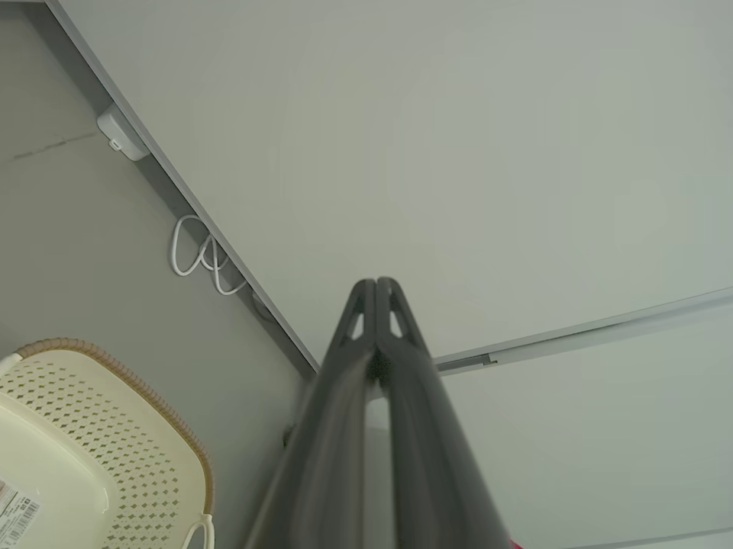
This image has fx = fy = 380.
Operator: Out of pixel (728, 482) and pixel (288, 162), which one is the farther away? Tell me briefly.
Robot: Pixel (728, 482) is more distant.
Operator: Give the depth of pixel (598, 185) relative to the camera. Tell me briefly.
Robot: Looks like 25.0 inches.
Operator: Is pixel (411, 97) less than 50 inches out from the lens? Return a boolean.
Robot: True
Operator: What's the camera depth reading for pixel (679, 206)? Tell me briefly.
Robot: I'd say 25.2 inches.
